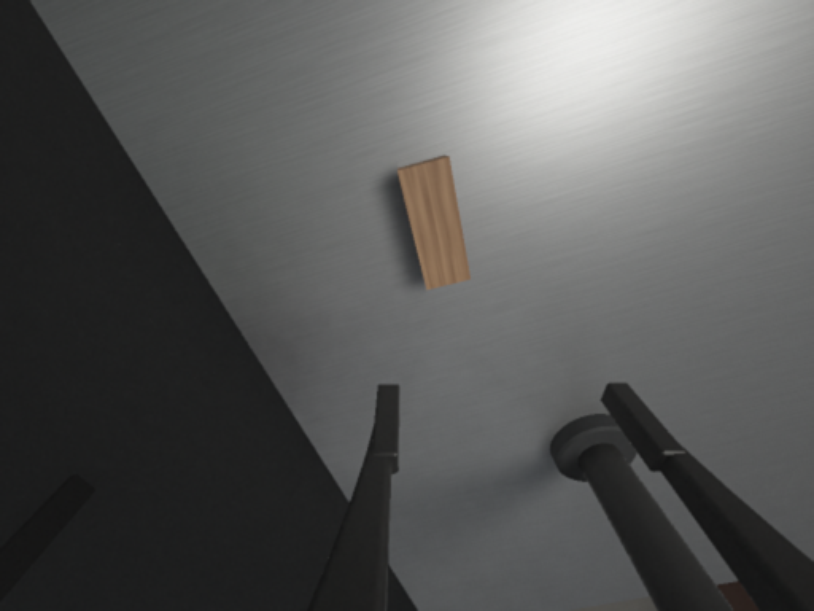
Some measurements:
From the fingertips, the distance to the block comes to 5.4 inches.
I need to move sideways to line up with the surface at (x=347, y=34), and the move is 2.9 inches to the left.
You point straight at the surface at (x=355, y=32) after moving 2.7 inches to the left and 5.6 inches up.
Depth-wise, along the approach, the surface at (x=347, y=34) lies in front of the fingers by 6.3 inches.
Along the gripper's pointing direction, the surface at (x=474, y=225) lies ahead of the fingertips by 6.2 inches.
